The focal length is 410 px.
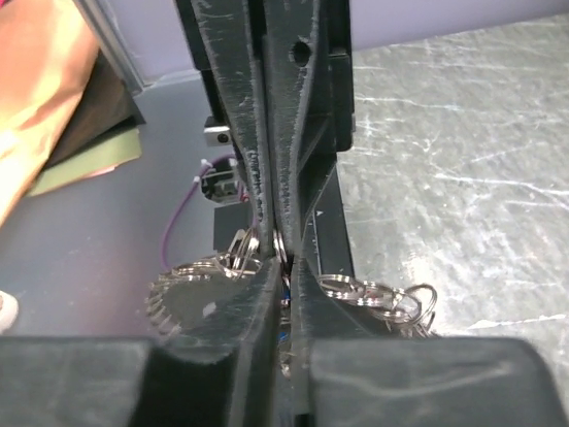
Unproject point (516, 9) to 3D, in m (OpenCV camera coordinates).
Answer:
(0.403, -0.354, 0.682)

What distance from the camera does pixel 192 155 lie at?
606 mm

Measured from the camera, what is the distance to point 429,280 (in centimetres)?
42.2

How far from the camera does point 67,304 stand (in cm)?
48.9

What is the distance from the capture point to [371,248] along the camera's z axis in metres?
0.46

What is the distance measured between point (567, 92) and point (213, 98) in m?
0.56

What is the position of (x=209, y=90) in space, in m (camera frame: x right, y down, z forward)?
(-0.037, -0.060, 0.200)

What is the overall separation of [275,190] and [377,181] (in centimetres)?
38.6

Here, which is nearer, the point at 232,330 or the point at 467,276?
the point at 232,330

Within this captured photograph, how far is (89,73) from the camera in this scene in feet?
2.54

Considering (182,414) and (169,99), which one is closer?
(182,414)

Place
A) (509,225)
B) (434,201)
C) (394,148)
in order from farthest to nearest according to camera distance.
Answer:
(394,148) → (434,201) → (509,225)

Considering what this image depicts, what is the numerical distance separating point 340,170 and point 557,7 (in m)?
0.52

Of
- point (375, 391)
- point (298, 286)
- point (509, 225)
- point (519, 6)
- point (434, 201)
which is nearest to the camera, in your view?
point (375, 391)

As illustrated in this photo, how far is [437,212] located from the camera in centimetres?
46.9

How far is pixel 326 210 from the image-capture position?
1.662ft

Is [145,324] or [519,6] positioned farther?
[519,6]

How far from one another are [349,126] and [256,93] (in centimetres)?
6.3

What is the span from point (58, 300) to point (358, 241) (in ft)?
1.20

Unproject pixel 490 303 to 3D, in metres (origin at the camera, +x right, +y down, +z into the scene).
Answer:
(0.205, 0.090, 0.393)

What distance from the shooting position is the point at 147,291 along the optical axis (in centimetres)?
47.8

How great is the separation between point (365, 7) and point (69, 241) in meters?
0.58

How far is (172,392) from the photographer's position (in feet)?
0.13
